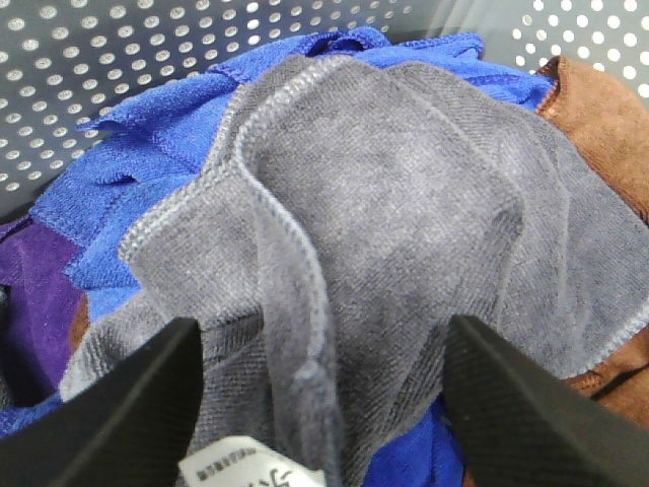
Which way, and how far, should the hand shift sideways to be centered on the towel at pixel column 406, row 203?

Right: 2.5 cm

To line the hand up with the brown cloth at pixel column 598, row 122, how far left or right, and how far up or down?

Right: 11.8 cm and up: 3.6 cm

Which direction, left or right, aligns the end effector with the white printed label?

Left

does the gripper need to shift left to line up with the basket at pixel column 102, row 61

Yes

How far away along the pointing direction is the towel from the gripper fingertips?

3.8 cm

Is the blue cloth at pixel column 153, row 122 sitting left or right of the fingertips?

Left

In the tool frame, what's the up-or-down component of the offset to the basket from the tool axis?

Up: 6.1 cm

